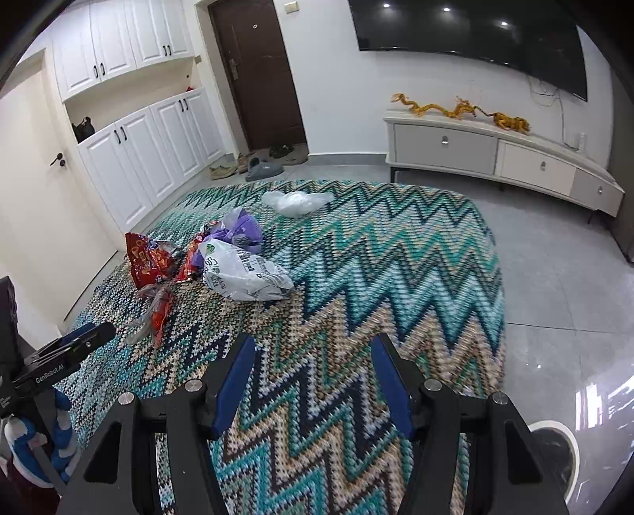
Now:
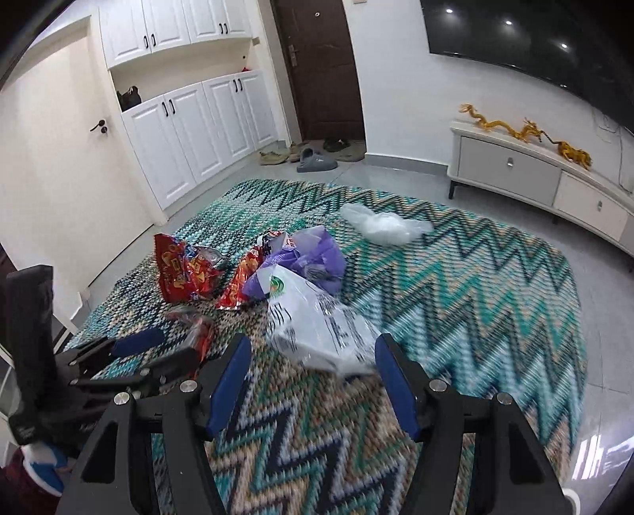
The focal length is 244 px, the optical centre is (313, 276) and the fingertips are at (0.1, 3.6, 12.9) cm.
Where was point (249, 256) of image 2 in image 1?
[195, 241]
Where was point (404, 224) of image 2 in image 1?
[307, 197]
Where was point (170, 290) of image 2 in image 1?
[139, 277]
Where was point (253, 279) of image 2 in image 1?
[197, 253]
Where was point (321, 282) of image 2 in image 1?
[246, 247]
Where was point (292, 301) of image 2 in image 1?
[220, 255]
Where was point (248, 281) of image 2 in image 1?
[194, 255]
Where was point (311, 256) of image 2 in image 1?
[234, 228]
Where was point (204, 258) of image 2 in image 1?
[163, 249]
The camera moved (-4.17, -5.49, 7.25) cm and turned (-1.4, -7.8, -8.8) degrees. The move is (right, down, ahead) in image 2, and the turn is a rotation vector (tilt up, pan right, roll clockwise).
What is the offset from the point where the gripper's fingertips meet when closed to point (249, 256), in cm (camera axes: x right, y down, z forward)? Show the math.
In image 1: (195, 241)
Lens distortion: too large to triangulate
Depth by eye ≈ 24.5 cm
Right of the camera ≈ -6.6 cm
Down from the camera ≈ -2.1 cm
Offset = (right, down, depth) − fingertips = (-6.6, -2.1, 24.5) − (0.1, 3.6, 12.9) = (-6.7, -5.7, 11.6) cm
Between the fingers? no
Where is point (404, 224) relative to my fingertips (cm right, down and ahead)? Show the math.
In image 1: (307, 197)
Lens distortion: too large to triangulate
Depth by eye ≈ 22.5 cm
Right of the camera ≈ 9.0 cm
Down from the camera ≈ -5.1 cm
Offset = (right, down, depth) − fingertips = (9.0, -5.1, 22.5) − (0.1, 3.6, 12.9) = (8.9, -8.7, 9.6) cm
Between the fingers? no
